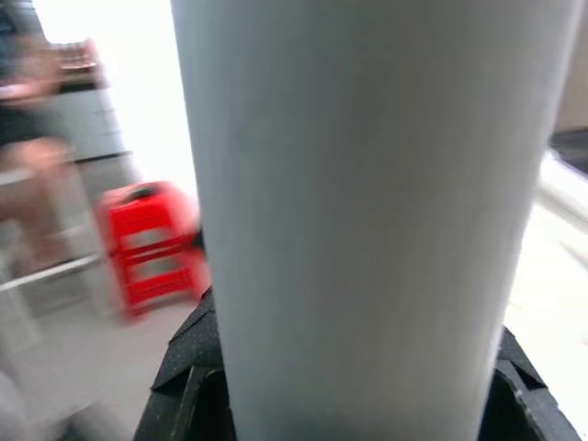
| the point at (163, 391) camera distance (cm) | 6.0 |
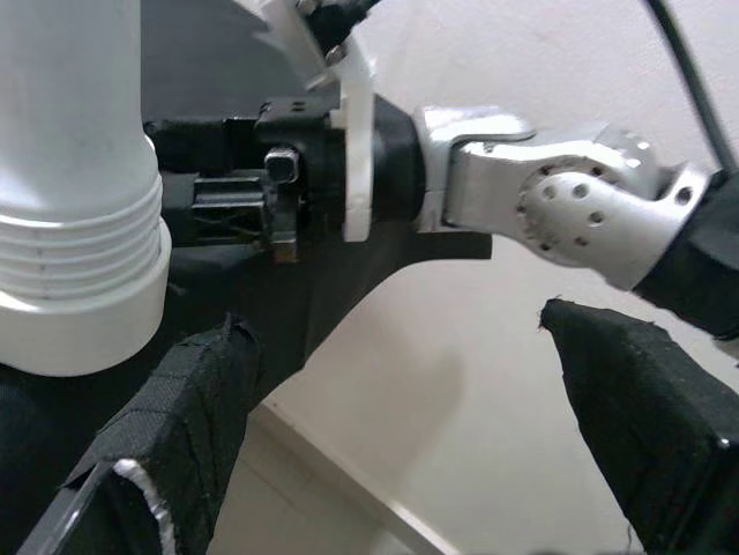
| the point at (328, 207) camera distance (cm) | 18.8 |
